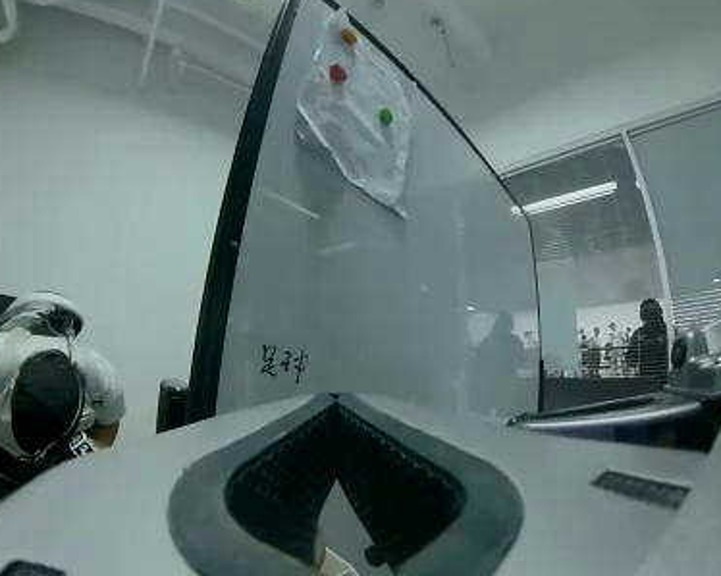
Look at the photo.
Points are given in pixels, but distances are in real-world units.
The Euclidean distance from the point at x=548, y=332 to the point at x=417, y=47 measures 2.43m.
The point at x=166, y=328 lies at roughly 1.76m from the camera.
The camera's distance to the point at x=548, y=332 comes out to 1.58m.
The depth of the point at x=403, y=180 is 0.41m.
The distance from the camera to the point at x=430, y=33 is 1.85m.
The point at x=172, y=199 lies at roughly 1.82m from the camera.
